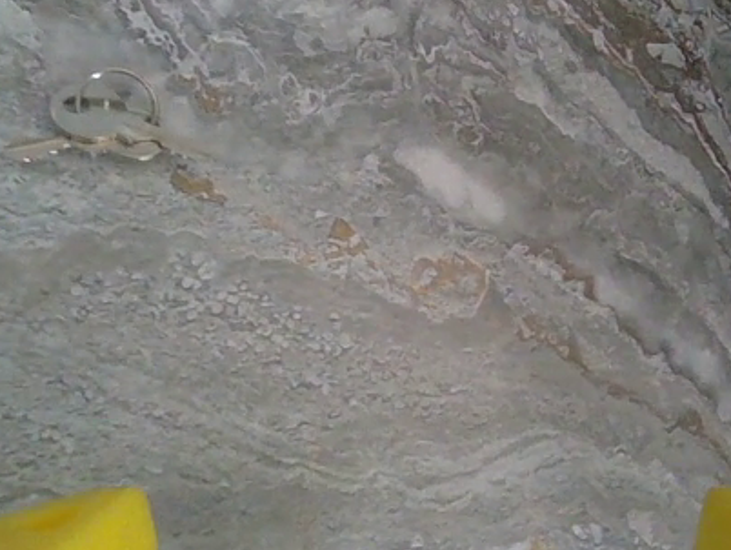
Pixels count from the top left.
Depth to point [193, 458], please.
Options: 22.3 centimetres | 14.3 centimetres | 34.7 centimetres
Answer: 14.3 centimetres
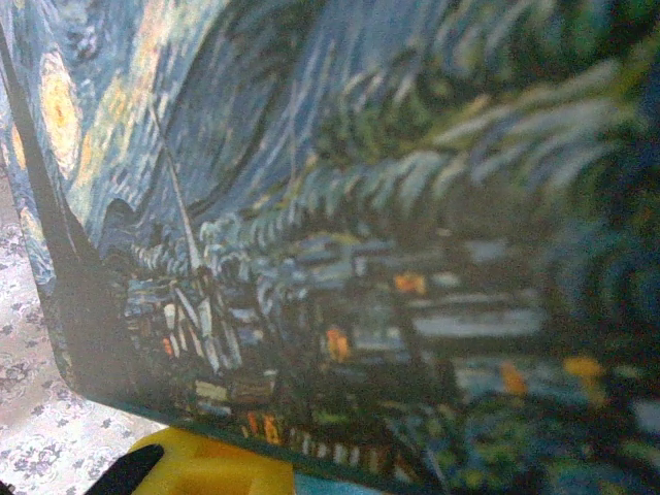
Depth to point [252, 456], please.
Options: 6.1 centimetres | 12.3 centimetres
Answer: 6.1 centimetres
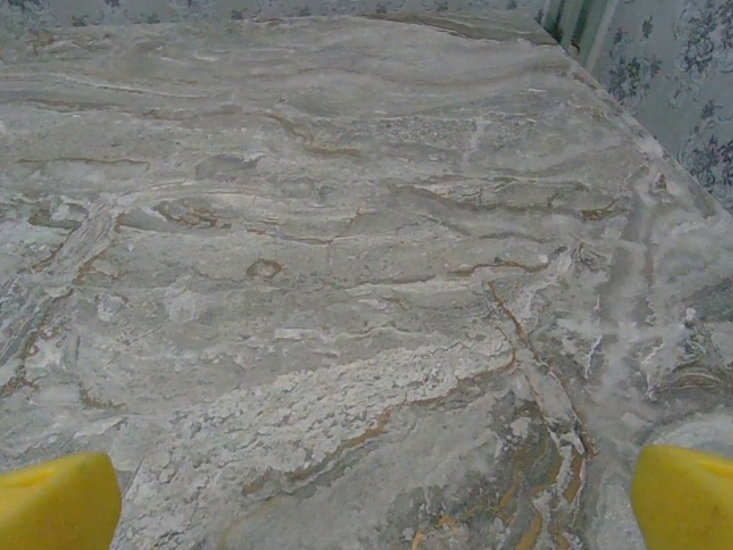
Depth to point [61, 259], please.
Options: 46.5 centimetres | 22.2 centimetres | 10.6 centimetres | 97.3 centimetres
Answer: 22.2 centimetres
